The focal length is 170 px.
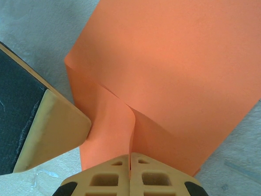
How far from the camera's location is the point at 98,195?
59 mm

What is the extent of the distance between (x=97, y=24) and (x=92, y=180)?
0.086 m

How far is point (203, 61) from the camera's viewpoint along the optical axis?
8.1 cm

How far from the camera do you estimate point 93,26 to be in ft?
0.346

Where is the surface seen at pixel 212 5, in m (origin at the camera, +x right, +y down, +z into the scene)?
(0.038, -0.042, 0.079)

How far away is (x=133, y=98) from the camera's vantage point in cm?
9.5

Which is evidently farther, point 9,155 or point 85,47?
point 85,47

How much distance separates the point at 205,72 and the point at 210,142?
3.2cm

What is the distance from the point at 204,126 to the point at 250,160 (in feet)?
0.075

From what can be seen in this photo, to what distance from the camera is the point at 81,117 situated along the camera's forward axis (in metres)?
0.091

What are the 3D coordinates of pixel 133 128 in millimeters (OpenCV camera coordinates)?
(2, 16, 94)

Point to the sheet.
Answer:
[179, 73]

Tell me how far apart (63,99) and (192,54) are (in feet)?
0.209

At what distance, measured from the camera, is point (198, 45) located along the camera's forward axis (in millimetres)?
81

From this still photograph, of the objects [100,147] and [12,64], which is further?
[100,147]

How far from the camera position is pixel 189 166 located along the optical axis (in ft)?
0.272

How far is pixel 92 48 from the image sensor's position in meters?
0.105
